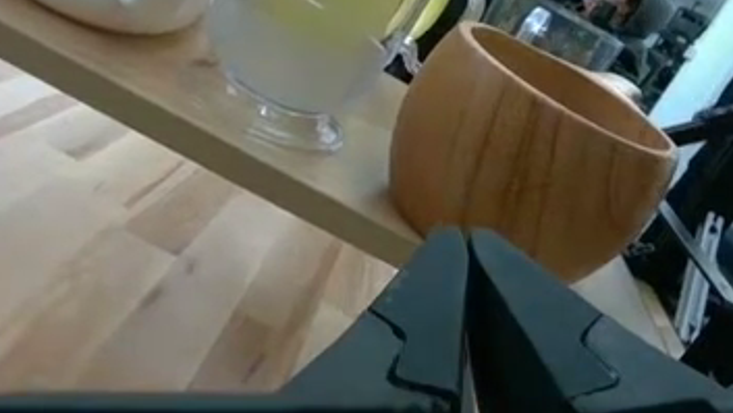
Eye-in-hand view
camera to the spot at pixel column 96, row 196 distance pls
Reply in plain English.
Roughly 41.9 cm from the viewpoint.
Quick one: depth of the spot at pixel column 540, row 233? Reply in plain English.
Around 20.9 cm.
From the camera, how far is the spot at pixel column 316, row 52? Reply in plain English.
The camera is 24.1 cm from the spot at pixel column 316, row 52.
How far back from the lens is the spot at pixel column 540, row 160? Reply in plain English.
Roughly 20.0 cm from the viewpoint.
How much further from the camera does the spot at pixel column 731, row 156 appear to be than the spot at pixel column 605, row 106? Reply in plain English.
45.9 cm farther.
